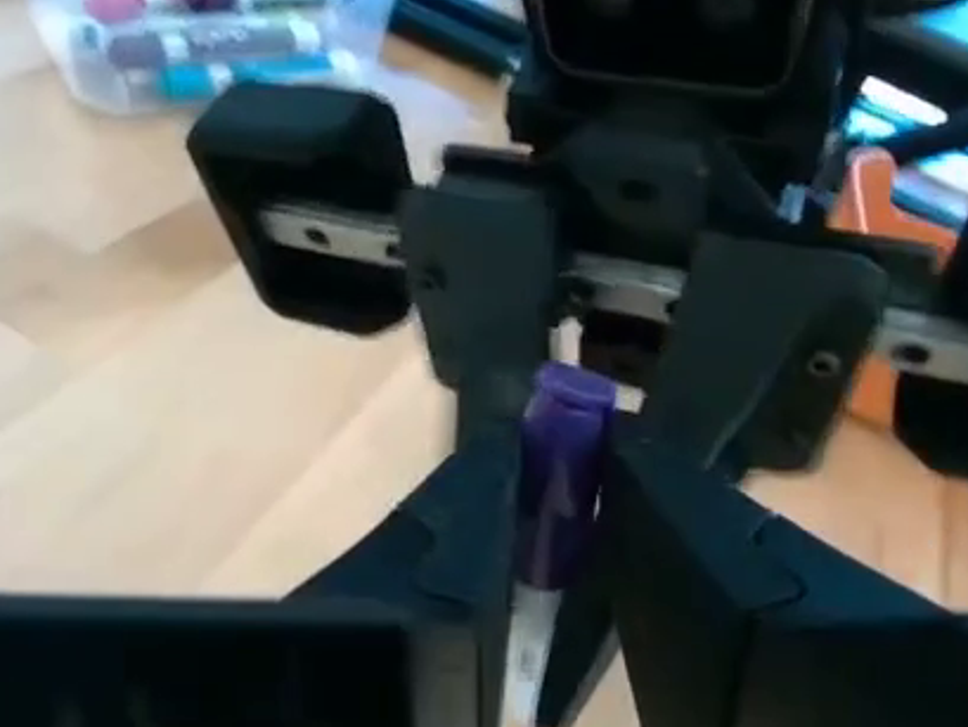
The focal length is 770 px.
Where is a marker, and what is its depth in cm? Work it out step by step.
Pixel: (261, 36)
Edge pixels: (107, 51), (320, 31)
Size in the image = √((320 - 107)² + (51 - 31)²) = 214 px
Actual size ≈ 12.1 cm
Distance from the camera = focal length × actual size / size in the image = 770 × 12.1 / 214 = 43.5 cm
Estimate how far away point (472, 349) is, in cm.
14.3
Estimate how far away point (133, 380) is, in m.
0.29
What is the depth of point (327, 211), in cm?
16.7
